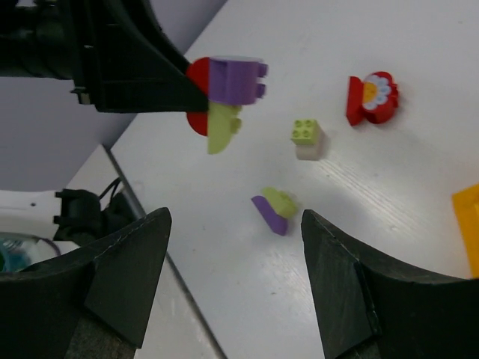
> Looking through the wrist camera, on which side of the gripper would you find the yellow-green stud brick near (304,132): left or right?
right
> Is the yellow-green stud brick near (304,132) inside a full-height crop that spans from the image's right edge to the gripper?
yes
